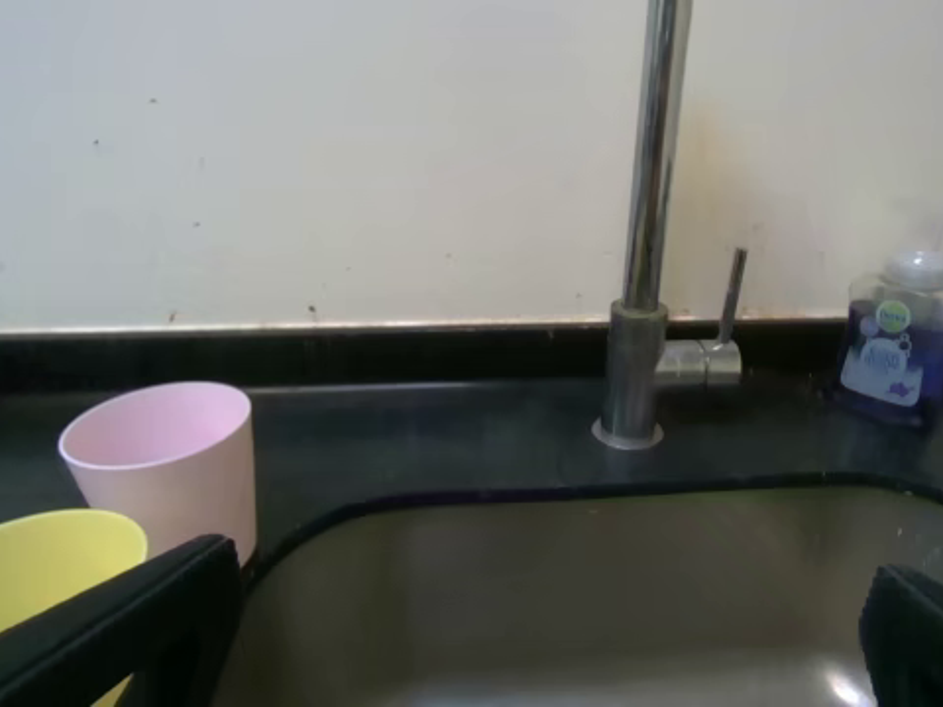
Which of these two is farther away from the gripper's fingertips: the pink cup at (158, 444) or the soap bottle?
soap bottle

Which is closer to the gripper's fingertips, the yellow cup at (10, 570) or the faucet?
yellow cup

